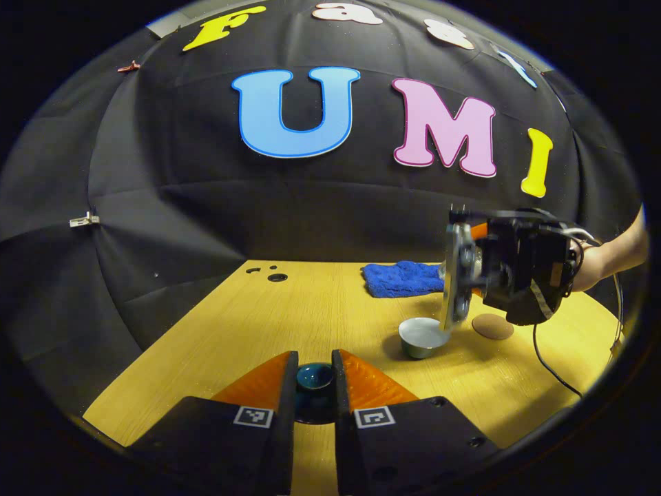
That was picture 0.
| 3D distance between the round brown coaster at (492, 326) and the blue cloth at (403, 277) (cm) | 28.3 |
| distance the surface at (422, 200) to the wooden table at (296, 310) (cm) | 47.3 |
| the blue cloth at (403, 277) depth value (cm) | 56.2 |
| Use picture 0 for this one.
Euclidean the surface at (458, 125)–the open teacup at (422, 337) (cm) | 62.0 |
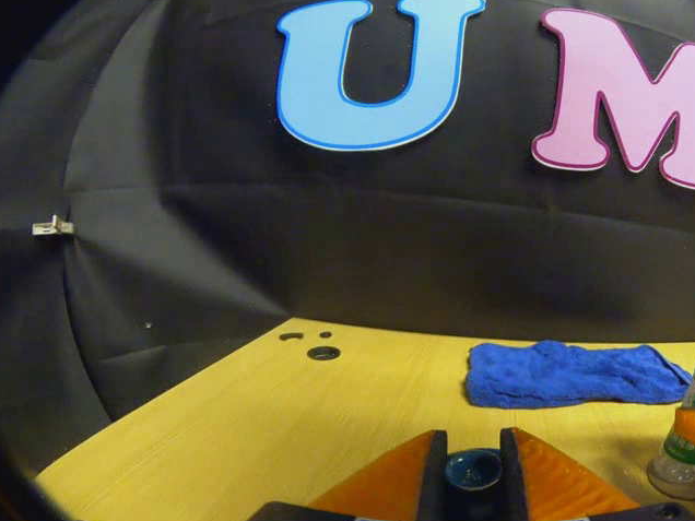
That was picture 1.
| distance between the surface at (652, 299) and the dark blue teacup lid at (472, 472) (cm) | 57.2 |
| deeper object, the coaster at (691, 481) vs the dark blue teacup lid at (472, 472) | coaster |
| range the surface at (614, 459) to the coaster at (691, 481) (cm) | 9.4 |
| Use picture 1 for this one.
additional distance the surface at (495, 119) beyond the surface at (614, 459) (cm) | 20.9 |
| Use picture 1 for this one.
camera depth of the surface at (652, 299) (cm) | 43.2 |
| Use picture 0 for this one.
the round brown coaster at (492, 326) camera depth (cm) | 32.8 |
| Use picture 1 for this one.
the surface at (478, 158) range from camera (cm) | 46.2 |
